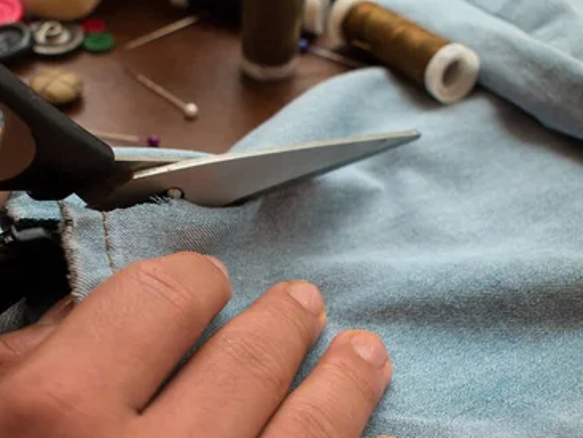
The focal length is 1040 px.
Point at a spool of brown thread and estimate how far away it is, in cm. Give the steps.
Position in the image: (405, 46)
Edge pixels: (332, 8), (473, 85)
Apparent span = √((473 − 332)² + (85 − 8)²) = 161 px
Actual span ≈ 5.5 cm
Distance = focal length × actual span ÷ apparent span = 1040 × 5.5 ÷ 161 = 35.5 cm
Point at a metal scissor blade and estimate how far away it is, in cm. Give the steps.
Position in the image: (247, 172)
Edge pixels: (88, 201), (419, 134)
Apparent span = √((419 − 88)² + (201 − 134)²) = 338 px
Actual span ≈ 9.4 cm
Distance = focal length × actual span ÷ apparent span = 1040 × 9.4 ÷ 338 = 28.9 cm
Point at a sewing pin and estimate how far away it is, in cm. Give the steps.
Position in the image: (163, 32)
Edge pixels: (123, 48), (203, 16)
Apparent span = √((203 − 123)² + (48 − 16)²) = 86 px
Actual span ≈ 3.4 cm
Distance = focal length × actual span ÷ apparent span = 1040 × 3.4 ÷ 86 = 41.1 cm
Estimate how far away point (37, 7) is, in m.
0.403
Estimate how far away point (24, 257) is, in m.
0.274
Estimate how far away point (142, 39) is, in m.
0.406
